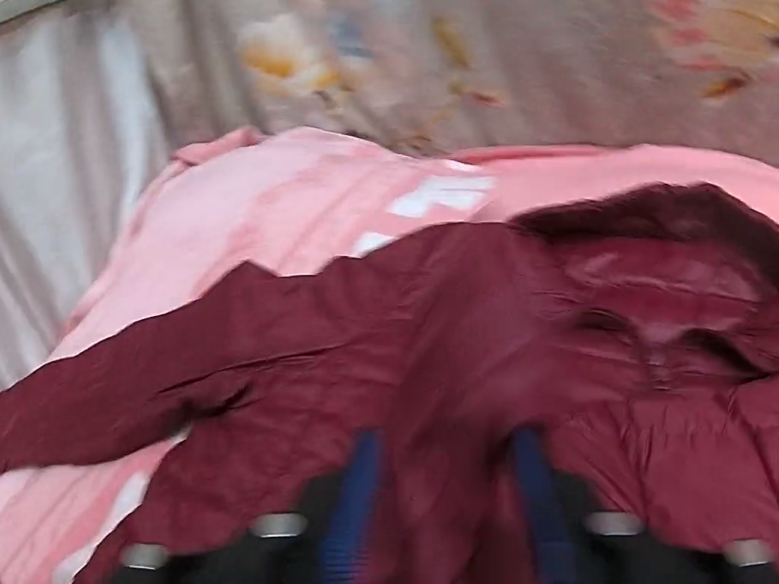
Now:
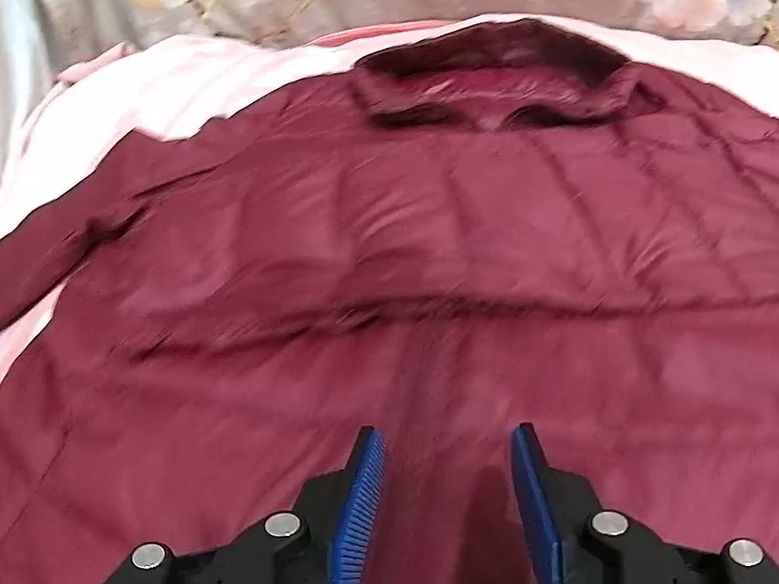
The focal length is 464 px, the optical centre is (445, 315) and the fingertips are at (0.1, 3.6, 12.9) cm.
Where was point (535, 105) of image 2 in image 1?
[716, 334]
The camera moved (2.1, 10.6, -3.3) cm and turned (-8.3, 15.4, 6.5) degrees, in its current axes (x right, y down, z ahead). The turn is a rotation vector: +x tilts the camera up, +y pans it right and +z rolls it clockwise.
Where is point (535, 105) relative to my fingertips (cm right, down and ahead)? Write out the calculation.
In image 1: (716, 334)
Lens distortion: too large to triangulate
Depth by eye ≈ 30.6 cm
Right of the camera ≈ 6.5 cm
Down from the camera ≈ -15.2 cm
Offset = (right, down, depth) - fingertips = (6.5, -15.2, 30.6) - (0.1, 3.6, 12.9) = (6.4, -18.8, 17.7) cm
Between the fingers? no
